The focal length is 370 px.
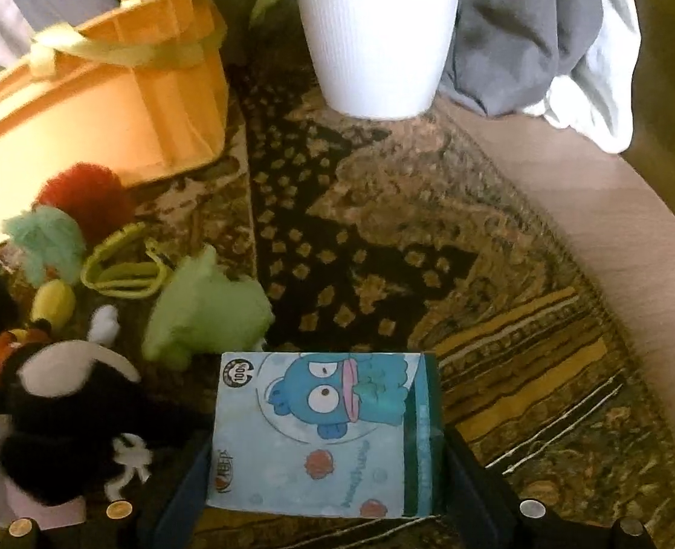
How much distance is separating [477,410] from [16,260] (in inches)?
13.79

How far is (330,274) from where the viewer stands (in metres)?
0.195

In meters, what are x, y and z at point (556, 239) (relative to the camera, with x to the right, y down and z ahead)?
(0.141, -0.028, 0.211)

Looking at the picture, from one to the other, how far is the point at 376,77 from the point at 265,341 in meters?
0.235

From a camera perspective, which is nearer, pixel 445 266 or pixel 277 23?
pixel 445 266

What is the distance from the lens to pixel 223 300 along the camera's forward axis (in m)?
0.149

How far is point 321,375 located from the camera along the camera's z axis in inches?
4.34

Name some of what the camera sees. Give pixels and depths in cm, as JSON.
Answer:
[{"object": "light blue packet", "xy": [326, 433], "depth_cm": 9.8}, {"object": "white ribbed plant pot", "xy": [374, 22], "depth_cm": 23.6}, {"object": "patterned rug", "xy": [513, 294], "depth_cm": 18.2}, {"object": "light green soft toy", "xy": [205, 312], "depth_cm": 14.4}]

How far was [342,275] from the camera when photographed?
0.636 feet

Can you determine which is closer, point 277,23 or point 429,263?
point 429,263

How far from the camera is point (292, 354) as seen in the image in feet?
0.378

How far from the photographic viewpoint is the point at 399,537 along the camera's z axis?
11.1 cm

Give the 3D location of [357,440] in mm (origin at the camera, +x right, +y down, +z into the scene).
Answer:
(6, 46, 97)

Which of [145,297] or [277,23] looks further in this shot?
[277,23]

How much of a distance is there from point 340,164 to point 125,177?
0.164 meters

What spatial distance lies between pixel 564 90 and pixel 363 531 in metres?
0.415

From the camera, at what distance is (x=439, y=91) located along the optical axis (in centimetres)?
34.7

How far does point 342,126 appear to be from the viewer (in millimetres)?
301
